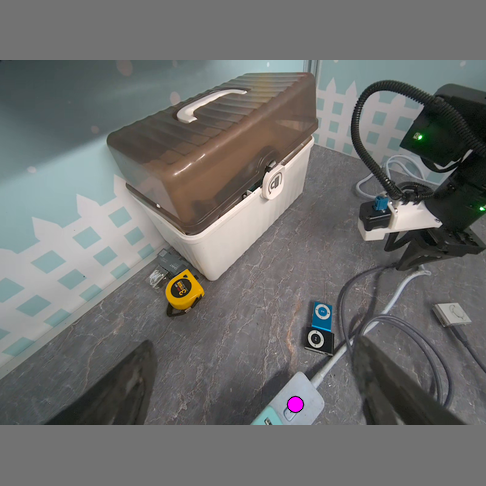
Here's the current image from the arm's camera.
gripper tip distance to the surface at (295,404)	211 mm
